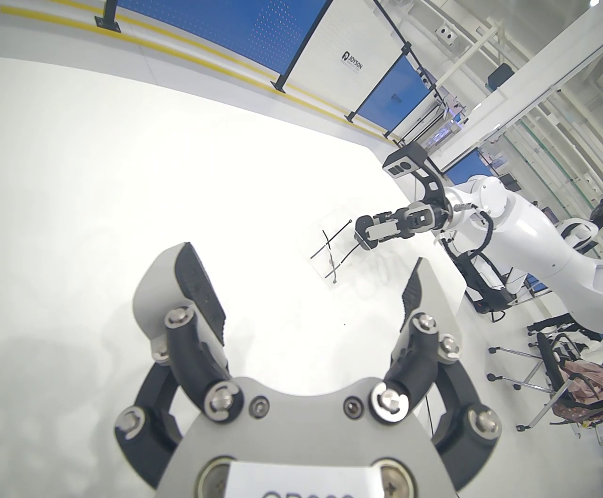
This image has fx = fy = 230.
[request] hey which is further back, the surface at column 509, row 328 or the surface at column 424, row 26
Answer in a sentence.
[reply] The surface at column 424, row 26 is further.
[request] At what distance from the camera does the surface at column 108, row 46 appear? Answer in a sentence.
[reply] I'd estimate 1.18 meters.
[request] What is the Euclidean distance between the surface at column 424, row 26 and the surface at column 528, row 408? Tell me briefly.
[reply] Around 5.68 meters, point to point.
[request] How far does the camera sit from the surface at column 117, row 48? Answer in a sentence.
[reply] It's 1.22 meters away.
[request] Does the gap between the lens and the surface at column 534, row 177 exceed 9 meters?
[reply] nope
